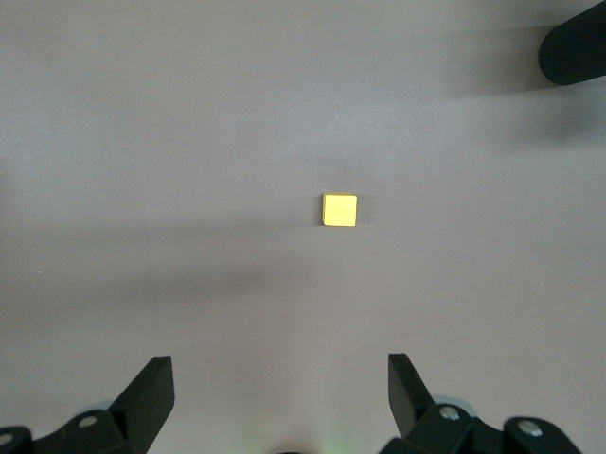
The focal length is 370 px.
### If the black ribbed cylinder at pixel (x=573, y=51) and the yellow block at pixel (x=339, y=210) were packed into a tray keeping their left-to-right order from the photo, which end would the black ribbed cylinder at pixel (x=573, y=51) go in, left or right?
right

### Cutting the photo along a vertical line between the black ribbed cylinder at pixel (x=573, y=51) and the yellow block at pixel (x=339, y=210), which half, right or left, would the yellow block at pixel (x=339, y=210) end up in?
left

